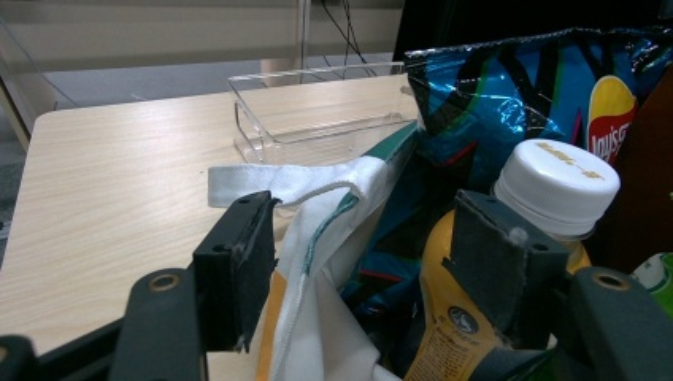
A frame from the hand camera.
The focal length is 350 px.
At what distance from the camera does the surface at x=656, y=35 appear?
15.8 cm
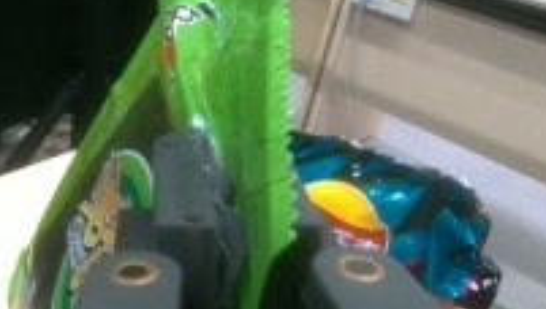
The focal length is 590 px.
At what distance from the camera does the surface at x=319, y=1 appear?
170.9 cm
